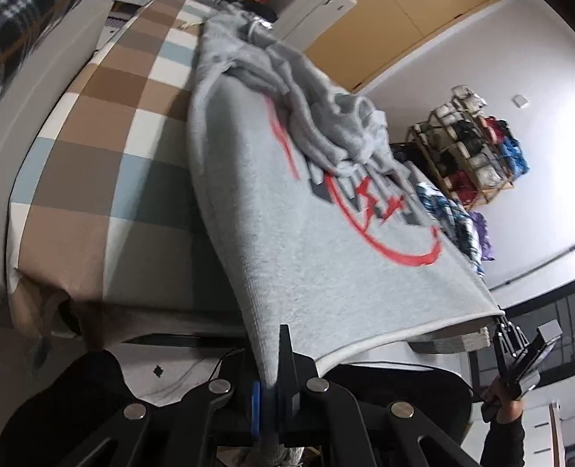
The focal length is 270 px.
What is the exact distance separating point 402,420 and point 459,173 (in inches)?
65.92

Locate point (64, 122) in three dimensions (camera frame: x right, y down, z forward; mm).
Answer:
(-192, -107, 165)

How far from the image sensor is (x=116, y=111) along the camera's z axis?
0.207 metres

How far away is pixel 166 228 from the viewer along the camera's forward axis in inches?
7.28

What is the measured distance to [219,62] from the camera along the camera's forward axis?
318 millimetres

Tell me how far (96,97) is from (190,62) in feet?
0.509

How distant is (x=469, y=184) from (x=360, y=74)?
4.785ft

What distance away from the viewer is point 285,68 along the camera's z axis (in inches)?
15.43

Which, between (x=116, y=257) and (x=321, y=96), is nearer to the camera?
(x=116, y=257)

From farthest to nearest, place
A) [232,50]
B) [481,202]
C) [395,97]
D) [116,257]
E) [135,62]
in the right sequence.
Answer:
[395,97] → [481,202] → [232,50] → [135,62] → [116,257]

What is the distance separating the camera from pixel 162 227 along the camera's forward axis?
0.602 feet

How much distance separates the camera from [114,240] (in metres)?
0.156

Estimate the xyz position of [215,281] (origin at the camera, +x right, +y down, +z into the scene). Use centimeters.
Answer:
(-5.3, 3.5, 19.1)

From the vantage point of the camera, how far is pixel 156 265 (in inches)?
6.58

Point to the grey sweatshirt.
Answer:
(311,246)

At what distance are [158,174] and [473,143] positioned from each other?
5.489ft

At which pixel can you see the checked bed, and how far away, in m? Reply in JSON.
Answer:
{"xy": [89, 140], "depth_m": 0.177}

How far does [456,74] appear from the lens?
158.5cm

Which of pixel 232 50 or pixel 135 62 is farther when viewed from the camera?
pixel 232 50
